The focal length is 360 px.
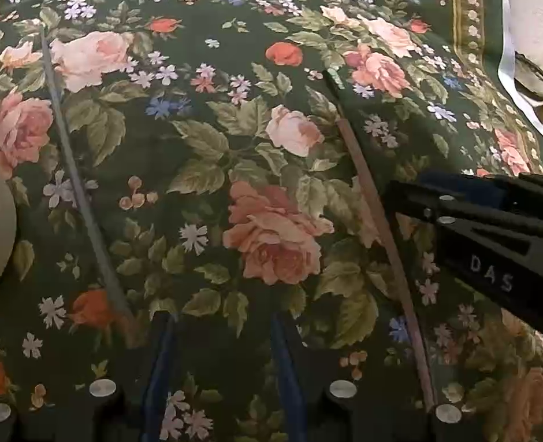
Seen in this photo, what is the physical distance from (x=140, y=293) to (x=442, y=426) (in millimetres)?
129

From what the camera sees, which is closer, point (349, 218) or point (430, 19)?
point (349, 218)

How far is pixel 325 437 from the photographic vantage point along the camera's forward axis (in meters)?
0.067

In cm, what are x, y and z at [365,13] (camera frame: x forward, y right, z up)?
(29.6, 9.7, 20.0)

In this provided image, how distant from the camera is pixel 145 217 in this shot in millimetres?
161

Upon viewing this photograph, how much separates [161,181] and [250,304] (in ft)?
0.243

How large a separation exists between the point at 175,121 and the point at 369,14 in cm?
23.8

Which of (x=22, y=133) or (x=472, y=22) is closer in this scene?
(x=22, y=133)

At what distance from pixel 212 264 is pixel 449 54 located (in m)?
0.336

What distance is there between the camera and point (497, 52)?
311mm

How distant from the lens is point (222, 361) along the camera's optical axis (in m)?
0.146

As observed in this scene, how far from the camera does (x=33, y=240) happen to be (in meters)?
0.140

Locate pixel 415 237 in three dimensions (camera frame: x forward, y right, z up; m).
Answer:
(0.199, 0.086, -0.009)

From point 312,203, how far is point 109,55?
0.518 feet

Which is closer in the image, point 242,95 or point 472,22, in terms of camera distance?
point 242,95

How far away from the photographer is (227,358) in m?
0.147

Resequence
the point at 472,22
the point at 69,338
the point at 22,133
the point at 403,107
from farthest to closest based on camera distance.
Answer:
the point at 472,22, the point at 403,107, the point at 22,133, the point at 69,338

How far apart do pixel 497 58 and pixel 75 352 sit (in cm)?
46.4

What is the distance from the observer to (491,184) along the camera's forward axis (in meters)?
0.163

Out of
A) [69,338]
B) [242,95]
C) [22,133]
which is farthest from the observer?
[242,95]

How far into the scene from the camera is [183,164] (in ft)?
0.584

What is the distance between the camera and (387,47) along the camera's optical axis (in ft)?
0.915

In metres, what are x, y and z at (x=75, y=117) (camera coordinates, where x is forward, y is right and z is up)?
(0.171, -0.107, 0.059)
